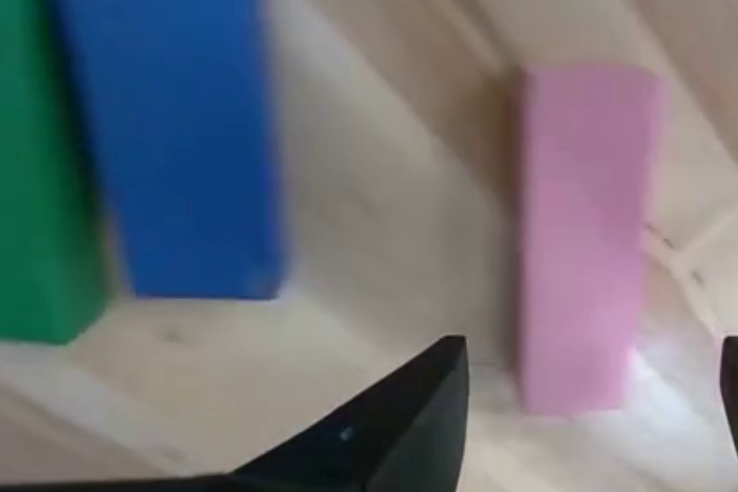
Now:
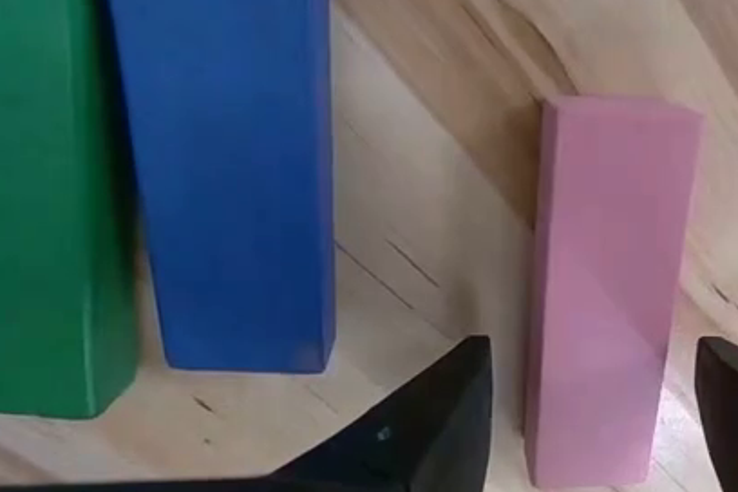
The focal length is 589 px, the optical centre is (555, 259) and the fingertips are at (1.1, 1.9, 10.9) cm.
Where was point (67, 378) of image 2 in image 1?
[37, 306]
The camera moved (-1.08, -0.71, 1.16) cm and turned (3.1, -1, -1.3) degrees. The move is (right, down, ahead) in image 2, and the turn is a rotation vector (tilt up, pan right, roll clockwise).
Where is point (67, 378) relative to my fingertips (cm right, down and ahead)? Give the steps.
Match in image 1: (37, 306)
Lens distortion: small
With the camera's turn undone = (37, 306) rotated by (-3.1, 1, 1.3) degrees = (51, 326)
Shift in y = 326 − 378 = -52 px
Pixels from centre = 326 − 259 = 67 px
Depth = (focal length × move down − pixels from centre × move ahead) / shift = (589 × (-0.71) − 67 × 1.16) / (-52) = (-418.19 − 77.72) / (-52) = -495.91 / (-52) = 9.5 cm
Right of the camera = (x − centre x) × depth / focal length = (67 − 555) × 9.5 / 589 = -7.9 cm
Down from the camera = (y − centre y) × depth / focal length = (378 − 259) × 9.5 / 589 = 1.9 cm
From the fingertips = (right, down, depth) − fingertips = (-7.9, 1.9, 9.5) − (1.1, 1.9, 10.9) = (-9.0, 0.0, -1.4) cm
Would the fingertips close on that exact spot? no
